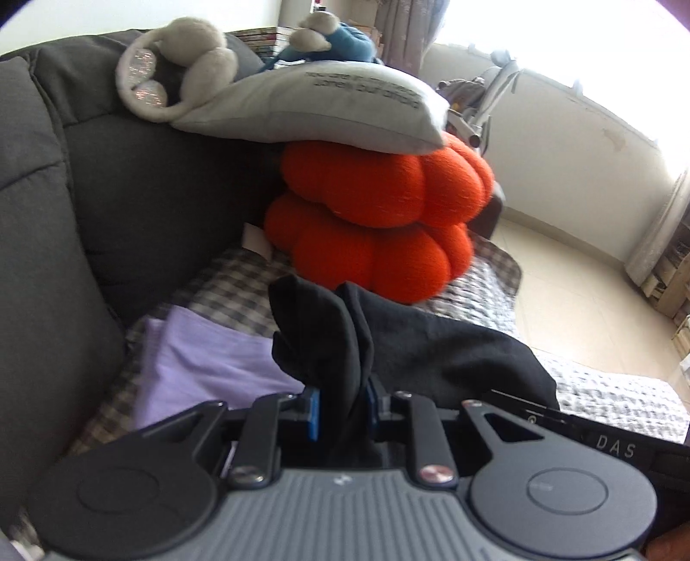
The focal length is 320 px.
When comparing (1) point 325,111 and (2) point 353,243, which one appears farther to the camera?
(2) point 353,243

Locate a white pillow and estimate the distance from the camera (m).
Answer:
(328, 108), 0.333 m

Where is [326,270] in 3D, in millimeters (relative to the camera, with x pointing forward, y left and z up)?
(456, 22, 47)

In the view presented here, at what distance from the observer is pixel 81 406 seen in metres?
0.26

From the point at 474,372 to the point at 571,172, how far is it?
2345mm

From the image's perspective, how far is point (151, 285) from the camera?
0.40 m

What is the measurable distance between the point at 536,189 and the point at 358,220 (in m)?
2.07

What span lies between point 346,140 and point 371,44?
9.49 inches

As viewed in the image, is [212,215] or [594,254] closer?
[212,215]

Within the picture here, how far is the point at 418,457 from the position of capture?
0.06 meters

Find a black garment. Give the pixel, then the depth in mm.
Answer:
[414,345], 174 mm

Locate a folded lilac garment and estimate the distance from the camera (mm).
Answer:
[203,367], 262 mm

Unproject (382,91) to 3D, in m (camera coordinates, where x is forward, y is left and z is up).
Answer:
(0.316, -0.048, 0.249)

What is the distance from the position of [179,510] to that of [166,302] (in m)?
0.46

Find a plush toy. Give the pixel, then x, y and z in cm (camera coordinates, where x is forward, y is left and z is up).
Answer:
(173, 82), at (34.9, 25.4, 33.3)

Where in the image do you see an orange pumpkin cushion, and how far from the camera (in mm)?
(380, 225), 439 mm

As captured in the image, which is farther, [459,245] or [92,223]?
[459,245]

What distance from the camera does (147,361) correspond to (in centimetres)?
24.8

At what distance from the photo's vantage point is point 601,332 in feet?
4.06

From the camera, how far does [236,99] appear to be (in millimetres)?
354

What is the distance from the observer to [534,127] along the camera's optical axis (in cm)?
161.9

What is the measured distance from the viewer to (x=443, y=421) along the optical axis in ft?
0.27
